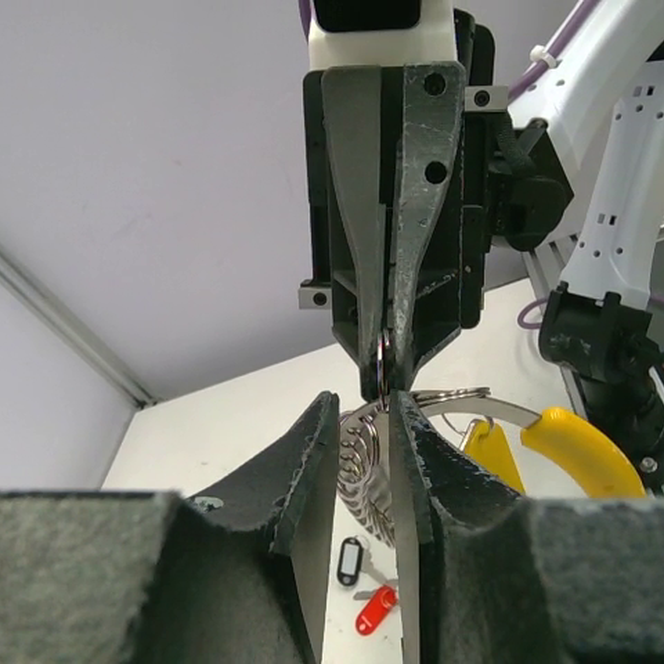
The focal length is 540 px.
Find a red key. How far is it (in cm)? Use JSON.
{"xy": [379, 607], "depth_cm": 50.1}
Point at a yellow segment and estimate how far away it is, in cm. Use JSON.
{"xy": [566, 439], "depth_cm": 15.6}
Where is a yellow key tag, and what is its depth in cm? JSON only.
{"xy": [486, 446], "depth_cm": 17.5}
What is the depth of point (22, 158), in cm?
71.2
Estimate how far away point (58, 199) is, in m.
0.751
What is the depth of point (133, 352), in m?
0.948
